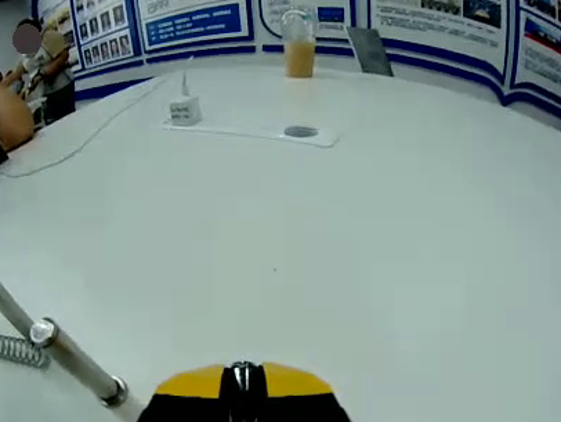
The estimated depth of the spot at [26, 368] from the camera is 4 inches.
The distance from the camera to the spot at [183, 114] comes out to 15 inches.
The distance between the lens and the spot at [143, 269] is 7 inches.
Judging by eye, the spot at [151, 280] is 6 inches from the camera.
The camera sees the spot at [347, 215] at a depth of 8 inches.
